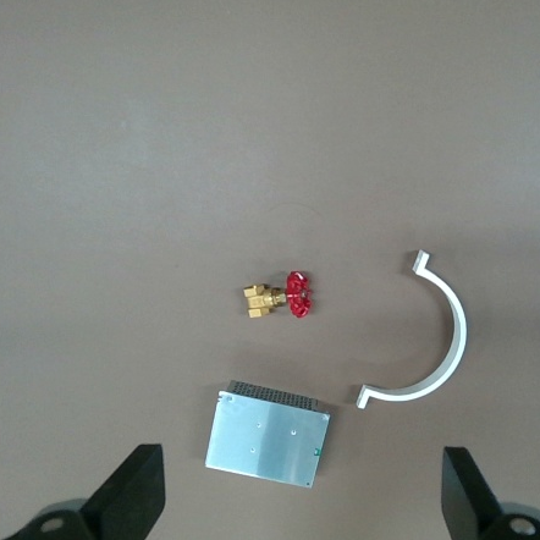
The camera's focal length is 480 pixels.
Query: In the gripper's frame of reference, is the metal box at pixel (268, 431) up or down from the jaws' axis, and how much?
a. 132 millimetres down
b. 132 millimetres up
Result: a
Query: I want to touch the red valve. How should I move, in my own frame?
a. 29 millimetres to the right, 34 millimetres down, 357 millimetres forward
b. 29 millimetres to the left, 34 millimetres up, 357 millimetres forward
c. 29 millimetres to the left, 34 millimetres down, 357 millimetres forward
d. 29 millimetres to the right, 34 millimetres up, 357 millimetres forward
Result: b
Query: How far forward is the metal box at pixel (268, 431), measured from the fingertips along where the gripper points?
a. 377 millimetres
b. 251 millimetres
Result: a
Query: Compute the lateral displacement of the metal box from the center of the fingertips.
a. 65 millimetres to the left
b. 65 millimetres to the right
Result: a
